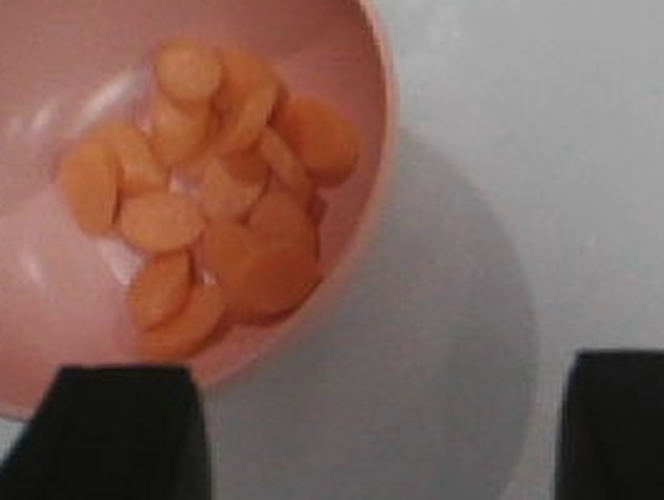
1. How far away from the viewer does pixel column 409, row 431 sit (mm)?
around 310 mm
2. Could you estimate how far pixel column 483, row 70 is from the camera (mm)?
around 336 mm
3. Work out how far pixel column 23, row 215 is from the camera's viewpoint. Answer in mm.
around 341 mm
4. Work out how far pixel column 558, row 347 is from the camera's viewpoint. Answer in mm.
around 308 mm
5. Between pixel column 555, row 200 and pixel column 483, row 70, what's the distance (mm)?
around 43 mm
